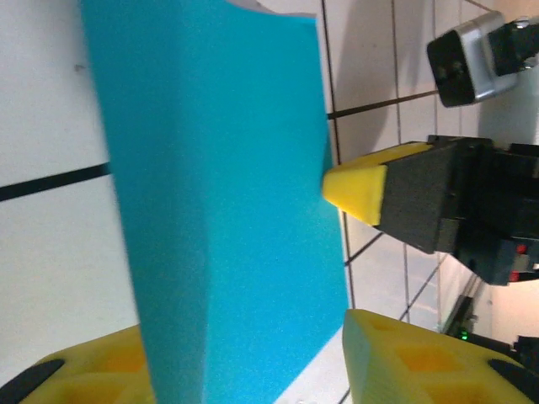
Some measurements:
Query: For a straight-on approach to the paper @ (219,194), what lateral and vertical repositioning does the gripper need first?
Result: left by 2 centimeters, up by 1 centimeter
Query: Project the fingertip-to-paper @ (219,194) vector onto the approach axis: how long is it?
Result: roughly 6 centimeters
